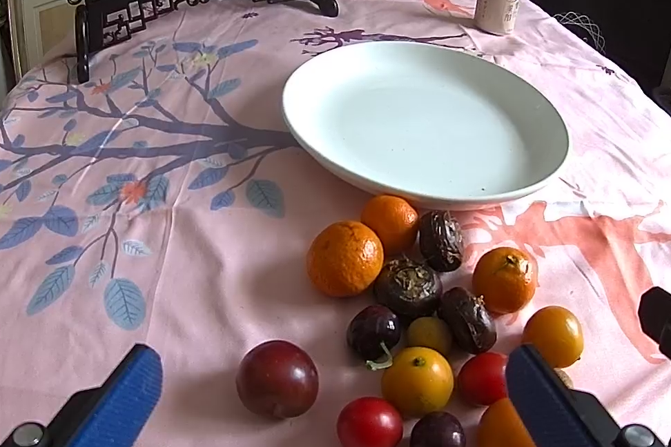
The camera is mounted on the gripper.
Thinking about their actual sizes, which is smaller, the red tomato at (368, 427) or the small orange fruit at (345, 252)? Answer in JSON.
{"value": "red tomato"}

Looking at the frame, which way is the small orange fruit at (345, 252) from the red tomato at (368, 427), up or down? Answer in JSON.
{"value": "up"}

To put the small orange fruit at (345, 252) at the white oval plate at (418, 122), which way in the frame must it move? Answer with up or down. Answer in JSON.
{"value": "up"}

Seen from the camera, does the white oval plate at (418, 122) have to move closer or farther to get over to the small orange fruit at (345, 252)? Answer in JSON.
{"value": "closer"}

